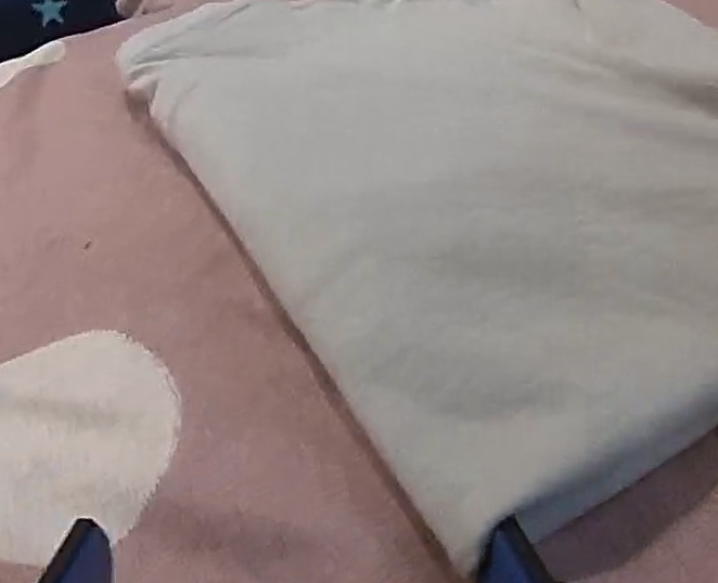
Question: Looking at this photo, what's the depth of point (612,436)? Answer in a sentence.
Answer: The estimated depth of point (612,436) from the camera is 4.7 in.

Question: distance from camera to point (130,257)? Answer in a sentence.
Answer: The z-distance from the camera to point (130,257) is 7.7 in.

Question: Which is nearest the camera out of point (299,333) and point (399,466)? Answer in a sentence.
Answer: Weighing point (299,333) against point (399,466) for camera distance, the nearer is point (399,466).

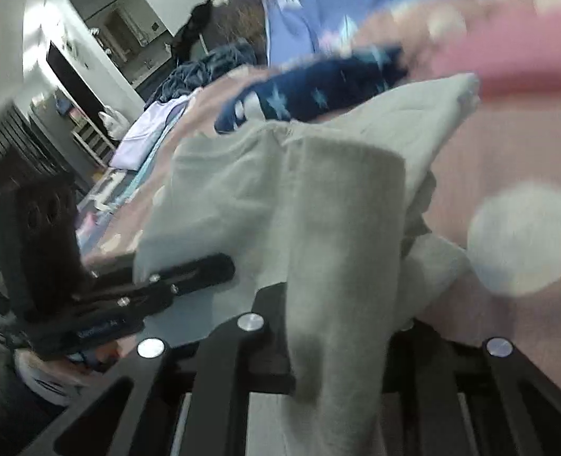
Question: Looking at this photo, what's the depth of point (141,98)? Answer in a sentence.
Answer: The estimated depth of point (141,98) from the camera is 116.6 in.

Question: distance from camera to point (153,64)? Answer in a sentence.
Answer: The z-distance from the camera to point (153,64) is 134.9 in.

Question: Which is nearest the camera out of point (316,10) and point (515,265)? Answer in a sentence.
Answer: Weighing point (316,10) against point (515,265) for camera distance, the nearer is point (515,265).

